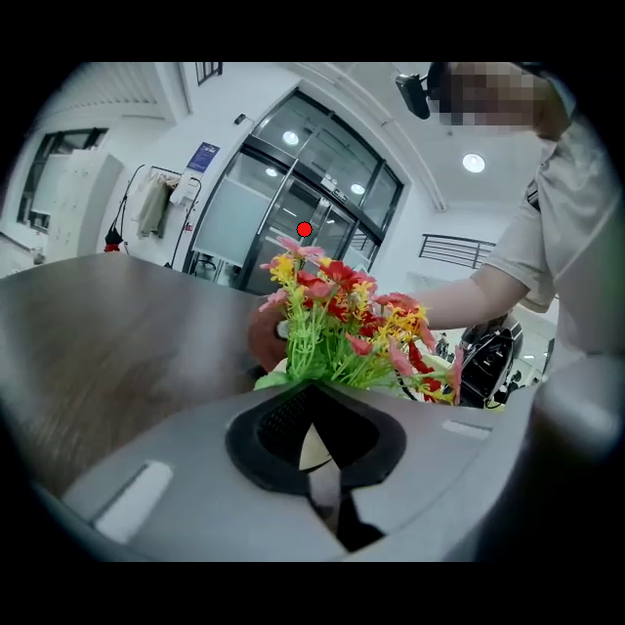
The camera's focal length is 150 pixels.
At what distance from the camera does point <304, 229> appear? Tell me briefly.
Point <304, 229> sits about 2.54 m away.
